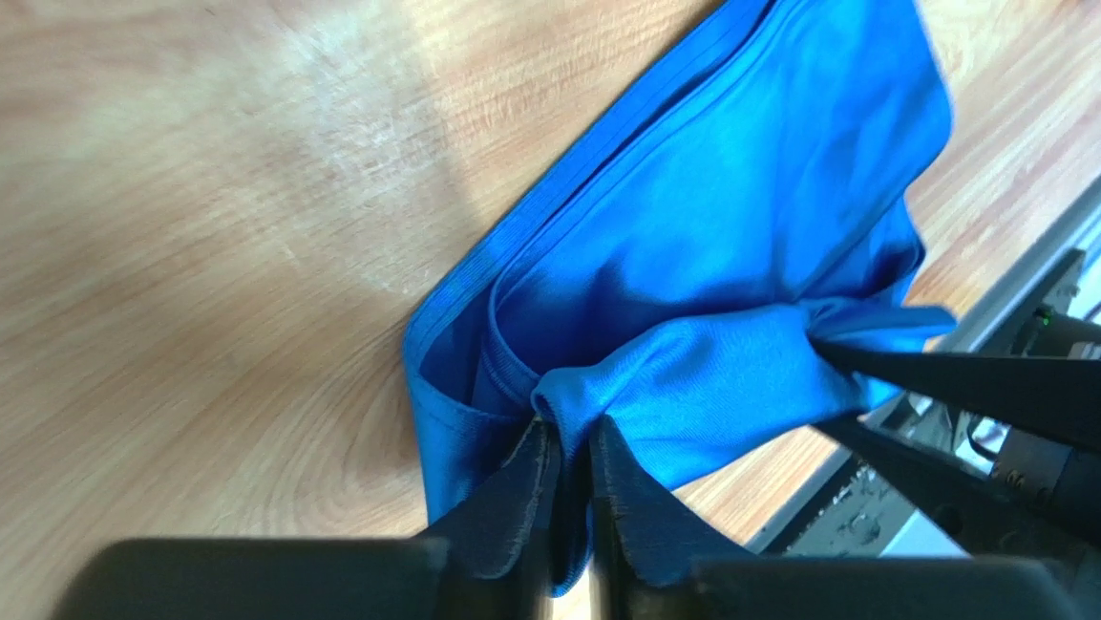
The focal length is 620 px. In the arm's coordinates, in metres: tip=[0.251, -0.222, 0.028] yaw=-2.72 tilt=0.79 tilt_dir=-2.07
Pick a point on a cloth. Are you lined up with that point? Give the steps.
Cloth: pixel (708, 245)
Where the gripper would land, going straight down: (524, 393)
Gap right in the picture: about 0.064 m
Gap up in the picture: about 0.031 m
Picture right, in the arm's axes = (cos(yaw), sin(yaw)) = (cos(-2.72), sin(-2.72)) = (-0.912, -0.409)
Picture up, in the arm's axes = (-sin(yaw), cos(yaw)) = (0.409, -0.912)
Move = gap right * picture right + gap up * picture up = 0.064 * (-0.912, -0.409) + 0.031 * (0.409, -0.912) = (-0.046, -0.054) m
Goal = tip + move = (0.251, -0.222) + (-0.046, -0.054) = (0.205, -0.276) m
Distance to move = sqrt((-0.046)^2 + (-0.054)^2) = 0.071 m
Lined up (within 0.02 m)? 0.071 >= 0.02, so no
